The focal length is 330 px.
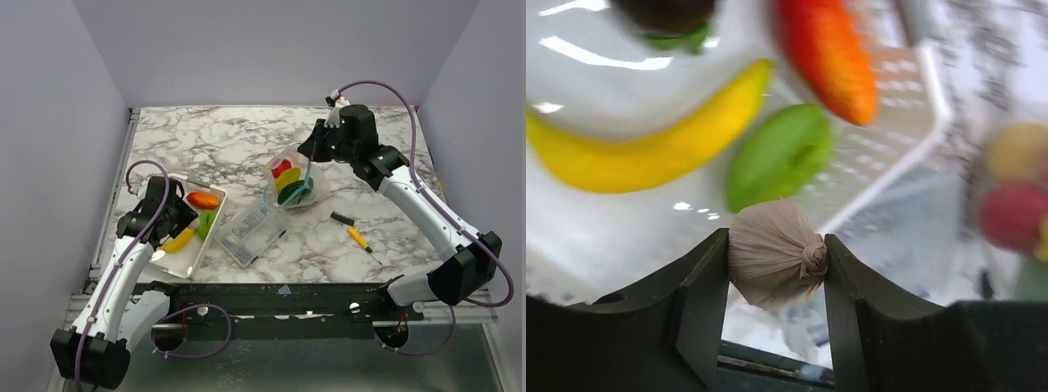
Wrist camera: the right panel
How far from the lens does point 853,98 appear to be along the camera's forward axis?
0.736 ft

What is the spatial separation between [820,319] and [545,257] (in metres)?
0.244

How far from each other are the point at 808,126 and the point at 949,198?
243 mm

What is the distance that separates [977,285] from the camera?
0.478 m

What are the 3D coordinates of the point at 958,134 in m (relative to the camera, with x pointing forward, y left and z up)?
(0.353, -0.187, 0.066)

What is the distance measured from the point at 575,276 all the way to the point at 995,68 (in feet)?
1.427

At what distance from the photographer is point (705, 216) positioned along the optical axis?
26.2 cm

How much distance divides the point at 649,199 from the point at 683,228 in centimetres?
3.6

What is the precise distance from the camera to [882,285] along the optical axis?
85 millimetres

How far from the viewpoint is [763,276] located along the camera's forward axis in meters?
0.121

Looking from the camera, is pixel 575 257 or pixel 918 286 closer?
pixel 575 257

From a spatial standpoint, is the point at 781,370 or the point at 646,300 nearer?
the point at 646,300

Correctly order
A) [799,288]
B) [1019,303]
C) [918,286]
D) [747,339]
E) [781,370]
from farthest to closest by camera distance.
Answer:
[918,286], [781,370], [747,339], [799,288], [1019,303]

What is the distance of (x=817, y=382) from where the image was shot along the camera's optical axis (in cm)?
40.9

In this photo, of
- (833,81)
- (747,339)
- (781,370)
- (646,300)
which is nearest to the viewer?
(646,300)

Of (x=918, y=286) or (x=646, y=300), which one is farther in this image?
(x=918, y=286)

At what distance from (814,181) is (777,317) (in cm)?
16.7

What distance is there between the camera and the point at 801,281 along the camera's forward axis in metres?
0.121

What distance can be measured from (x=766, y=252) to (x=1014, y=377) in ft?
0.327

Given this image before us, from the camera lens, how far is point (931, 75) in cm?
20.5

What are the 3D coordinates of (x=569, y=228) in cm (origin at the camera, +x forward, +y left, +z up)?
(22.4, 15.1, -2.3)

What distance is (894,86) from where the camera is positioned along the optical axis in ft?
0.778

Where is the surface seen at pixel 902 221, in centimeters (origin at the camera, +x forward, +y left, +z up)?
(35.2, -12.5, -2.7)
